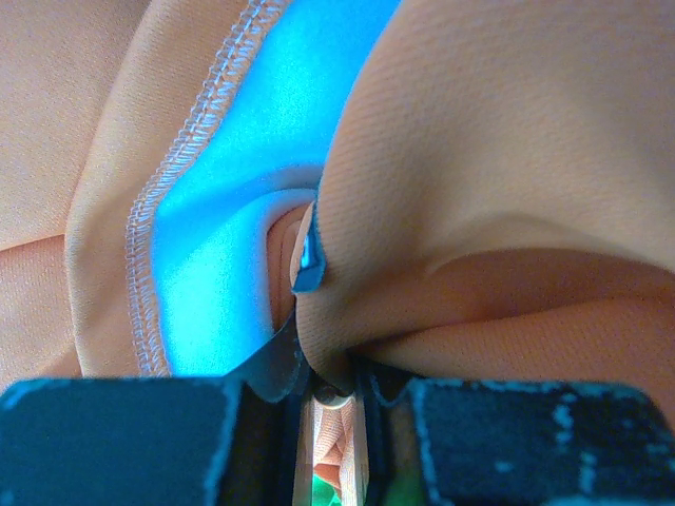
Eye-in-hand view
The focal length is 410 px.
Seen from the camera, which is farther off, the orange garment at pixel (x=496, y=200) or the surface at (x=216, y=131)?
Looks like the surface at (x=216, y=131).
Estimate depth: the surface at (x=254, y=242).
It's 13.5 cm away.
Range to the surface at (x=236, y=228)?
It's 13.8 cm away.
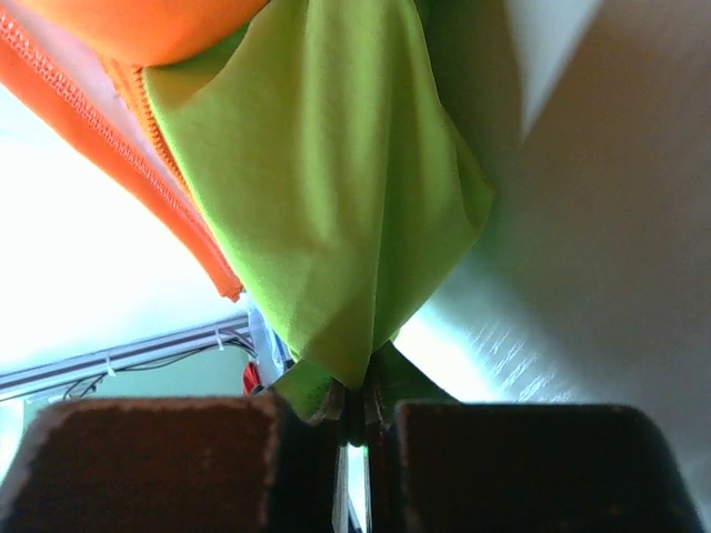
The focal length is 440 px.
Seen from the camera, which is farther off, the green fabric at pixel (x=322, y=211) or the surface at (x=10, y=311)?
Looks like the surface at (x=10, y=311).
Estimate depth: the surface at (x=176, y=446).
It's 3.1 cm away.
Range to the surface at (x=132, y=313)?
It's 61.7 cm away.
